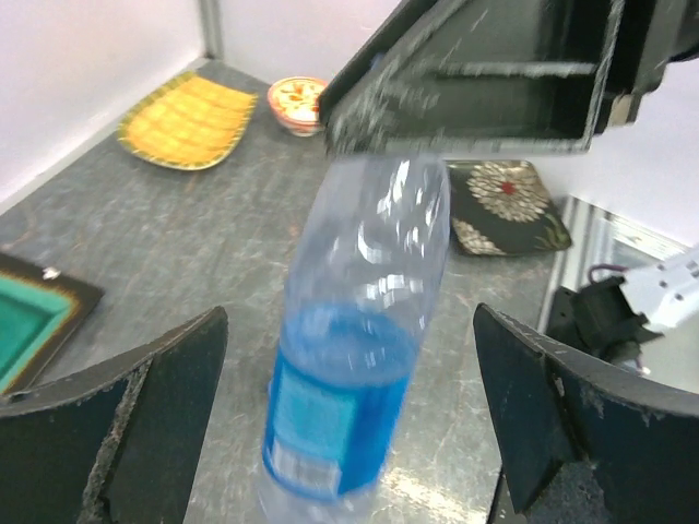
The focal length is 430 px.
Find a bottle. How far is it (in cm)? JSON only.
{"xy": [367, 268], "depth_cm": 14.7}
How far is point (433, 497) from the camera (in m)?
0.458
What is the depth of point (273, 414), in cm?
17.3
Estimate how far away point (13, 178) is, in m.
0.583
